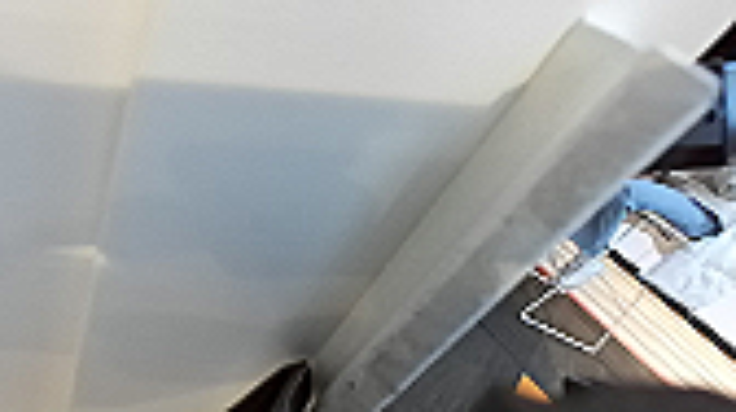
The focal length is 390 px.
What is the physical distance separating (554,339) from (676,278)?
2.112ft

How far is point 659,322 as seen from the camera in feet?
9.11

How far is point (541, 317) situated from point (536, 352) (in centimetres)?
30.9

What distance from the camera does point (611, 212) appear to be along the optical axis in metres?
1.71

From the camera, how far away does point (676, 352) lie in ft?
8.43

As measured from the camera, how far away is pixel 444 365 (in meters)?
1.57

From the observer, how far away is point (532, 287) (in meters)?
2.39

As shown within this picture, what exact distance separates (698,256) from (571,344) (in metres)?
0.77

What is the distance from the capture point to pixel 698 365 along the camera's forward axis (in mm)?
2560

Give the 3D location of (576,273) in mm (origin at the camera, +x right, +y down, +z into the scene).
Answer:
(1056, 281, 1938)

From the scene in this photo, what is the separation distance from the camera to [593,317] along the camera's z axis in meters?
2.48

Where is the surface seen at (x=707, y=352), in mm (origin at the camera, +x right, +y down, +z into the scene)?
(2442, 962, 2760)

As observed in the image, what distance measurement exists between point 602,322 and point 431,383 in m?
1.60

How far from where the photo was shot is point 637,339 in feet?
8.13

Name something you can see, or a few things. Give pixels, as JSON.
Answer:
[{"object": "long pale handle", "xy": [514, 230]}]
